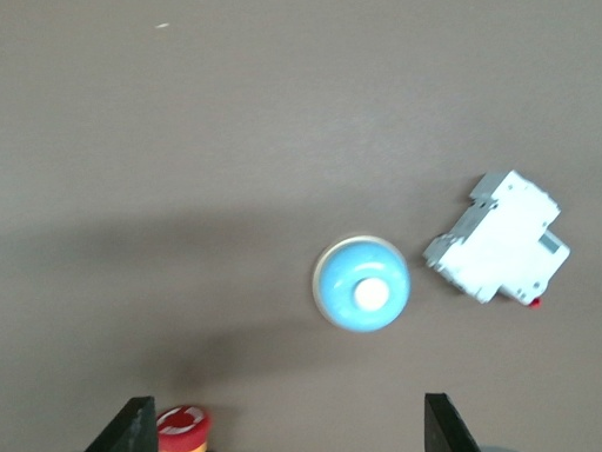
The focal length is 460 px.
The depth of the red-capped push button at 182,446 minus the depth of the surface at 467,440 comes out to 0.169m.
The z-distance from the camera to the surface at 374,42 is 0.300m.
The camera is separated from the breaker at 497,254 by 0.280m.
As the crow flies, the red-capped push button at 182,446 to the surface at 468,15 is 0.335m.
